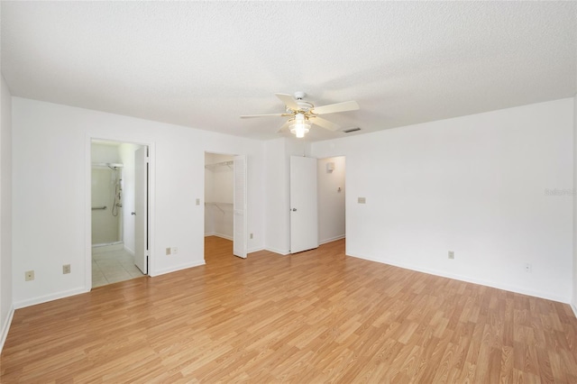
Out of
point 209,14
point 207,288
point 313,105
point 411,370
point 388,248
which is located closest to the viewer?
point 209,14

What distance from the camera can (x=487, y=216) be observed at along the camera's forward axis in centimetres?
340

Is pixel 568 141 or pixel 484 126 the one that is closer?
pixel 568 141

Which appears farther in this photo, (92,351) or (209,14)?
(92,351)

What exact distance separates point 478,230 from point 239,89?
3702mm

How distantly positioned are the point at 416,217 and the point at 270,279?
8.45ft

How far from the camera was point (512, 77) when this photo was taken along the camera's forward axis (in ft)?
7.53

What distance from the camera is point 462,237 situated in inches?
142

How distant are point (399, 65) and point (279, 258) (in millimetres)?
3761

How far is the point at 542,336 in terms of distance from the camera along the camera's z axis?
2248mm

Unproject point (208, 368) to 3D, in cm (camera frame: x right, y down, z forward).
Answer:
(-61, 134, 186)

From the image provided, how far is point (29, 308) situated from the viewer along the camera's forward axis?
2.77 meters

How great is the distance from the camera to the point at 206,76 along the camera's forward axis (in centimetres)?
225

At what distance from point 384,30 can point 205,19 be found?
1.14m

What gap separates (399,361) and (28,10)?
3428 millimetres

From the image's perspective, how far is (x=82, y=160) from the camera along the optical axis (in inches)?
126

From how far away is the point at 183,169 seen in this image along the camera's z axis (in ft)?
13.6

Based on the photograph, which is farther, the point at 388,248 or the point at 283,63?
the point at 388,248

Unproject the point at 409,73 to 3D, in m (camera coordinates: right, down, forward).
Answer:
(1.09, -1.07, 2.20)

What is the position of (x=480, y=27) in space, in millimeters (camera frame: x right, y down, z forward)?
(1246, -1065, 1583)

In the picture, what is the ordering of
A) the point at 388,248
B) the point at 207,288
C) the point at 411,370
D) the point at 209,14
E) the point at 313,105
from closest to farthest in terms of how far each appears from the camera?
1. the point at 209,14
2. the point at 411,370
3. the point at 313,105
4. the point at 207,288
5. the point at 388,248

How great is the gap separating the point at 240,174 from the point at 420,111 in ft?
10.7

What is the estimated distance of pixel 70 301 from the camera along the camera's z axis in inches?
116
